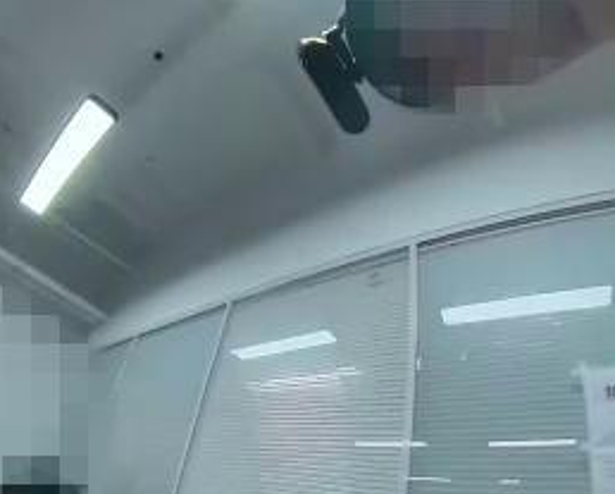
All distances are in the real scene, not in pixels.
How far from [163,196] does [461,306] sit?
3112 mm

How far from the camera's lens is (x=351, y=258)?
1.937 metres

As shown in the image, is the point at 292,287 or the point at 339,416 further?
the point at 292,287

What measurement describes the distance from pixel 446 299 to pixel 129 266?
336.4 cm

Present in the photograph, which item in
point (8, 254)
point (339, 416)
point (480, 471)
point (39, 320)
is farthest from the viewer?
point (39, 320)

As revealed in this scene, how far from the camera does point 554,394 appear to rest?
1.016 meters

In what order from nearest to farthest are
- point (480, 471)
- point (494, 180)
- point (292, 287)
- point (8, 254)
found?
point (480, 471), point (494, 180), point (292, 287), point (8, 254)

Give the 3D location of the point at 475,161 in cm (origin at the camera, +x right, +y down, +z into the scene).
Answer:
(89.7, -49.6, 199.1)

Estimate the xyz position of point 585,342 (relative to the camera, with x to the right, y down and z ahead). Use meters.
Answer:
(0.960, 0.251, 1.079)

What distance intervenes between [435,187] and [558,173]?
24.50 inches

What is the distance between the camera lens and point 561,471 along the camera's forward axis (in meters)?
0.843

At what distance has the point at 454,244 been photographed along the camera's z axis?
167.6cm

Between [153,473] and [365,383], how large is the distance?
1454 mm

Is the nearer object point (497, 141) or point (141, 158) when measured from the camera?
point (497, 141)

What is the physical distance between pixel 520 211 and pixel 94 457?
3.263 metres

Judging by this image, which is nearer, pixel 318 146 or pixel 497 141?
pixel 497 141

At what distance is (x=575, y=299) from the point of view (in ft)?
3.946

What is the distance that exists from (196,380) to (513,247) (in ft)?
6.129

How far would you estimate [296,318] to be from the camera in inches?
75.62

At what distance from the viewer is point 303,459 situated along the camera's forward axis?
131.8 cm

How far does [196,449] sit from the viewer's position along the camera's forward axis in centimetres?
168.1

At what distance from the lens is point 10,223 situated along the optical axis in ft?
10.999

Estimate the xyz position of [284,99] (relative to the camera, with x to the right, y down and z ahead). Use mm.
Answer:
(-151, -1118, 2821)
